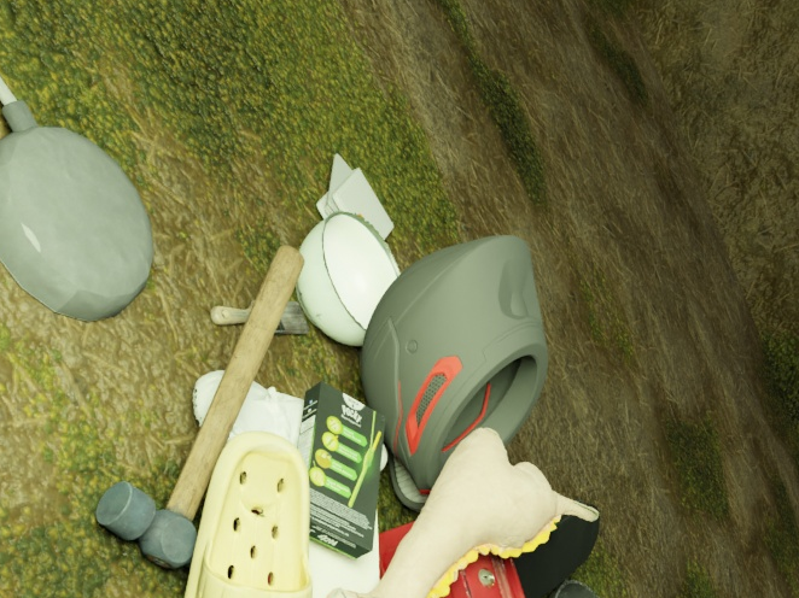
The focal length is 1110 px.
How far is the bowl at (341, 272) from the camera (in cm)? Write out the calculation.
Opposite edges: (368, 223), (314, 326)
Real size across the line of sight ≈ 12.9 cm
Size in pixels = sqrt((368 - 314)^2 + (326 - 223)^2) = 116 px
Depth = focal length * real size / size in pixels = 1110 * 12.9 / 116 = 123.4 cm
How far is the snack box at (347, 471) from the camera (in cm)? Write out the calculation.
Opposite edges: (341, 391), (341, 553)
Real size across the line of sight ≈ 14.9 cm
Size in pixels = 553 - 391 = 162 px
Depth = focal length * real size / size in pixels = 1110 * 14.9 / 162 = 102.1 cm
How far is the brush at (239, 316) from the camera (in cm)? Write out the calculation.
Opposite edges: (210, 318), (306, 318)
Real size across the line of sight ≈ 9.9 cm
Size in pixels = 306 - 210 = 96 px
Depth = focal length * real size / size in pixels = 1110 * 9.9 / 96 = 114.5 cm
